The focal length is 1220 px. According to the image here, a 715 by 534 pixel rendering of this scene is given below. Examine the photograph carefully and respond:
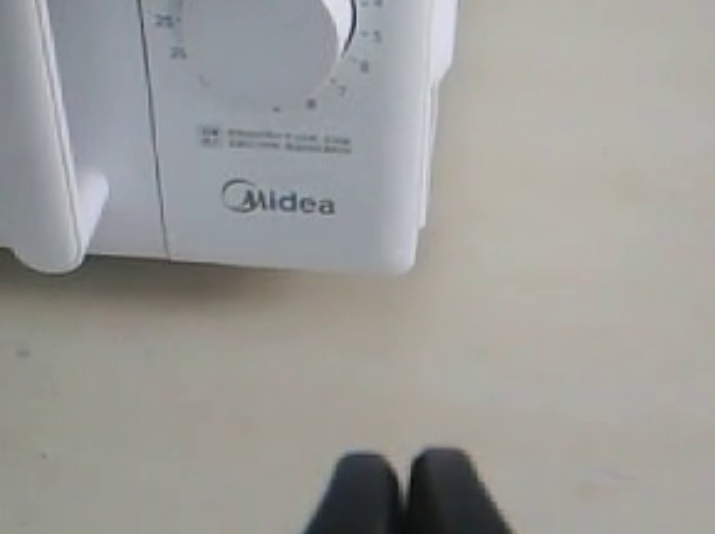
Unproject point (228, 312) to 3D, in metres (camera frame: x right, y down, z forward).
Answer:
(-0.041, 0.015, 0.393)

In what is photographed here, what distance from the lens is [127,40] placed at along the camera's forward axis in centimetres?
34.6

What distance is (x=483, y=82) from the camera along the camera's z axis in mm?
511

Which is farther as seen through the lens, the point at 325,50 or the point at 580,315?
the point at 580,315

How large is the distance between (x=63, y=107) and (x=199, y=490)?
0.111 meters

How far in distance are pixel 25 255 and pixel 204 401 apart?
67mm

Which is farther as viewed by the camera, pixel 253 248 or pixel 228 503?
pixel 253 248

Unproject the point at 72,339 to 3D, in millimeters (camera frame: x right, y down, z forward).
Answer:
(-88, 22, 384)

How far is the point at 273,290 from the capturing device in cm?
40.2

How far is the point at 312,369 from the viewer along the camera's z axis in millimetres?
372

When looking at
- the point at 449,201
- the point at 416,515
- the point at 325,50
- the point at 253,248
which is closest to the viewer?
the point at 416,515

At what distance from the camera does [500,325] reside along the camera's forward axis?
389 mm

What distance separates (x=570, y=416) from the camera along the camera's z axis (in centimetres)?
35.6

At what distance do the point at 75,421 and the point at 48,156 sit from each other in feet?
0.252

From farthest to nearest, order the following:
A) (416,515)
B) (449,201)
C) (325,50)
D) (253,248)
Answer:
(449,201)
(253,248)
(325,50)
(416,515)

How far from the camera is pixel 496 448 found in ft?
1.137

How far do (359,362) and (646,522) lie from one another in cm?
9.9

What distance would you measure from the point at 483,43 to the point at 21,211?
10.18 inches

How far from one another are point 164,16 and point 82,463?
126mm

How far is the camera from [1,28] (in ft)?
1.027

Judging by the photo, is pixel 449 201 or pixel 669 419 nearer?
pixel 669 419

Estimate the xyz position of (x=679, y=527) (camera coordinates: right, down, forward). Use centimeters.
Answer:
(8.5, 6.9, 32.4)

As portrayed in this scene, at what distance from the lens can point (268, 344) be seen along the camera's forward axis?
382 mm
